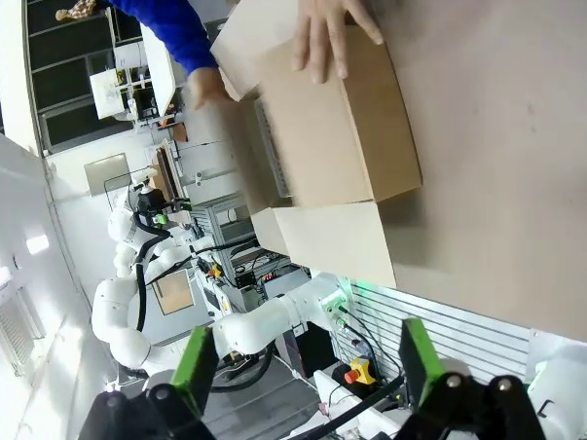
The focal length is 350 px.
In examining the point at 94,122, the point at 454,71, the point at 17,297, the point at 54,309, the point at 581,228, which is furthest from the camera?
the point at 94,122

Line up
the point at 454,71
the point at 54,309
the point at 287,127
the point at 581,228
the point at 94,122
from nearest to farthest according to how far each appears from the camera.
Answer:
1. the point at 581,228
2. the point at 454,71
3. the point at 287,127
4. the point at 54,309
5. the point at 94,122

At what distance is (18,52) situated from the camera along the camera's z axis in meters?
4.016

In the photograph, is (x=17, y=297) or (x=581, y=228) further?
(x=17, y=297)

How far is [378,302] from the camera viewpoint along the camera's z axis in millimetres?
941

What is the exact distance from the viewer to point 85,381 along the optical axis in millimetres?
3314

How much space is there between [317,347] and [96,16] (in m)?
6.690

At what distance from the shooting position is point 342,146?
45.9 cm

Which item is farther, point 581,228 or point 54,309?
point 54,309

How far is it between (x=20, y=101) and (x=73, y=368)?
13.464 feet

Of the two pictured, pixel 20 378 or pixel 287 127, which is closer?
pixel 287 127

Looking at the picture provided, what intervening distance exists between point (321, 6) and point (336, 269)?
1.367 feet

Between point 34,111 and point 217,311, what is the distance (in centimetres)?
485.4

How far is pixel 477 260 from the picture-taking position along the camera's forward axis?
44.9 cm

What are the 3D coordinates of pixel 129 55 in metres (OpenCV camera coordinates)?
(-2.301, -2.349, 4.250)

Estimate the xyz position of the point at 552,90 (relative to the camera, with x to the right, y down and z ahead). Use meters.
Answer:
(0.272, -0.139, 0.282)

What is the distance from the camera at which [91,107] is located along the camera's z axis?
17.114 ft

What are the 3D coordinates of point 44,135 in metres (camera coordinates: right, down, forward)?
(-4.196, -1.460, 4.803)

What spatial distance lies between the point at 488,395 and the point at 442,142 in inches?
16.34

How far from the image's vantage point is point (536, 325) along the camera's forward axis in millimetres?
378

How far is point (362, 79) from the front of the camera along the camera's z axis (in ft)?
1.449

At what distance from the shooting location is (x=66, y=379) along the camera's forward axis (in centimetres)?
285.3

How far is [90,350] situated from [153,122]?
3.377 m
